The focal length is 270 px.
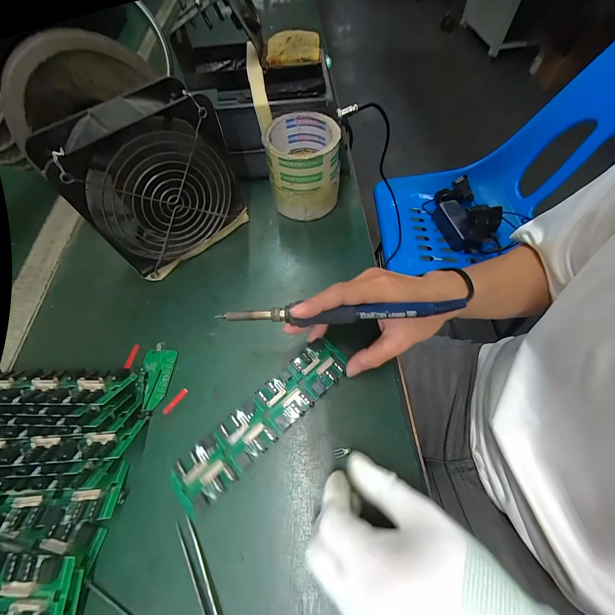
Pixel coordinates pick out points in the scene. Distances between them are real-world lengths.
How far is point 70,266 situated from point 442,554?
466 millimetres

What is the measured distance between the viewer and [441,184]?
803 millimetres

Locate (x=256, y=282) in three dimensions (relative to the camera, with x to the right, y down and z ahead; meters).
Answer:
(-0.061, -0.030, 0.324)

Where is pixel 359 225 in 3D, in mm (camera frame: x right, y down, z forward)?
(68, -107, 356)

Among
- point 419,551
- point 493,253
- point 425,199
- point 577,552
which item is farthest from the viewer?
point 425,199

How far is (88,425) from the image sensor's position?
0.719ft

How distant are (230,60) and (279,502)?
48.9cm

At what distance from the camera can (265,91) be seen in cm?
31.0

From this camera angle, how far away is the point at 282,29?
34.0cm

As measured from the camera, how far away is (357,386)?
262 mm

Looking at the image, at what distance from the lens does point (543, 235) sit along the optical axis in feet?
0.975

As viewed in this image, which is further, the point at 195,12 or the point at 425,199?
the point at 425,199

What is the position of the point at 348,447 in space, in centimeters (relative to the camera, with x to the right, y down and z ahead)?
(3.6, 12.1, 23.5)

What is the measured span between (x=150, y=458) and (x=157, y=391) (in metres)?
0.057

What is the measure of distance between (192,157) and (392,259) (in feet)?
1.721

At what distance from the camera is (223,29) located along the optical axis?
309mm

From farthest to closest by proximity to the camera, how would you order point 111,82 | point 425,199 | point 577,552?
point 425,199 → point 111,82 → point 577,552

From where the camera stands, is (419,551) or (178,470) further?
(178,470)

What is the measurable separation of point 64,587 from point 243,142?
44.8 centimetres

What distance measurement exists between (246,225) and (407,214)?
1.859 ft

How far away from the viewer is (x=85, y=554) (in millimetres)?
207

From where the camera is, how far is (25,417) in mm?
221

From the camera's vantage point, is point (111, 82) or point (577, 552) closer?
point (577, 552)
